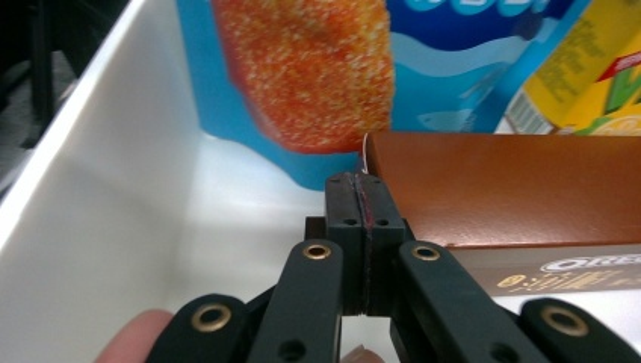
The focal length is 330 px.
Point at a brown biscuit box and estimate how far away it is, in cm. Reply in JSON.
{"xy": [514, 188], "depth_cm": 9.7}
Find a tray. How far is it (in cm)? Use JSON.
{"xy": [112, 188], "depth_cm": 9.7}
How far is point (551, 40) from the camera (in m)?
0.130
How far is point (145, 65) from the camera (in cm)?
12.0
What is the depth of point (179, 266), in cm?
13.7
